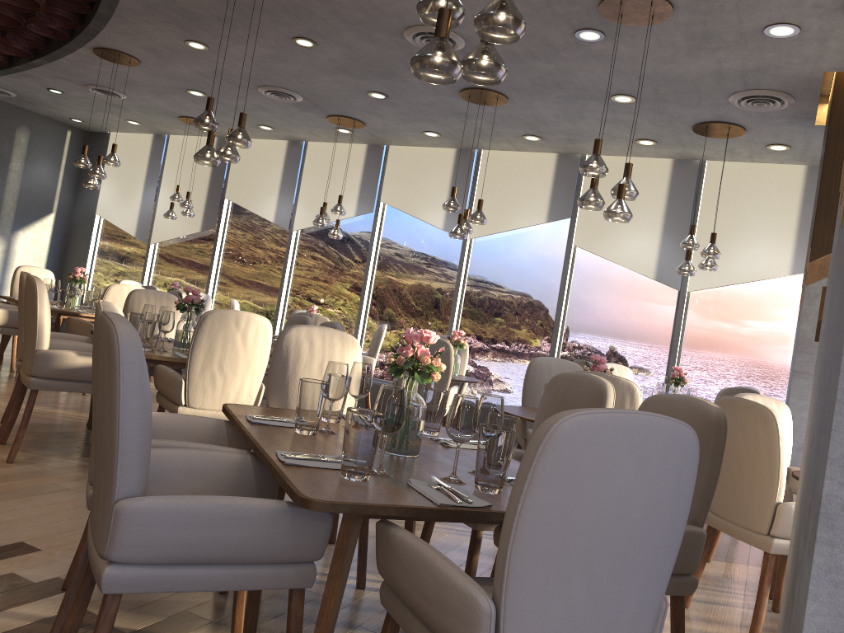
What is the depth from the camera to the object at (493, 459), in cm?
202.1
